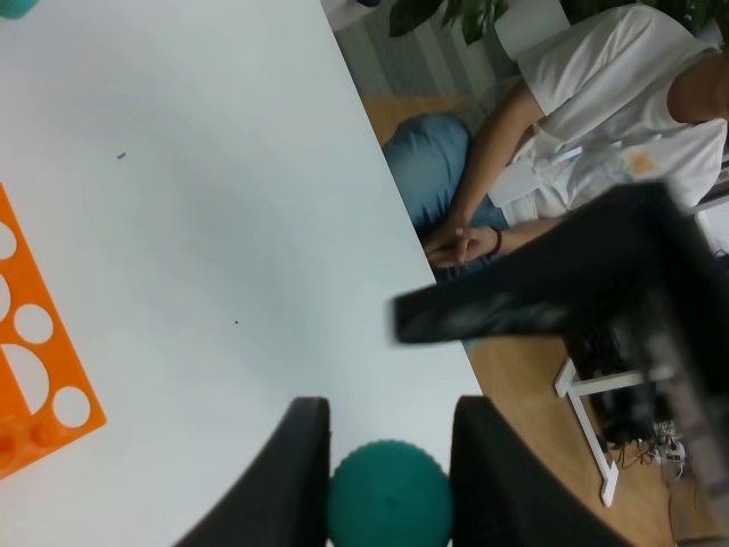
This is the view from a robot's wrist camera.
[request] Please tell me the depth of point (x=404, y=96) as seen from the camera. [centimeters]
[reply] 227 centimeters
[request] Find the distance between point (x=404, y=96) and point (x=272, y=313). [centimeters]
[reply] 189 centimeters
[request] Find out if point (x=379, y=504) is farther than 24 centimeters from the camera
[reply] No
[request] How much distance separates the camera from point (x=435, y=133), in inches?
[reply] 50 inches
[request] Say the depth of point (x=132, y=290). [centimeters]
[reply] 40 centimeters
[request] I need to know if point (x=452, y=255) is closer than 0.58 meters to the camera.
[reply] No
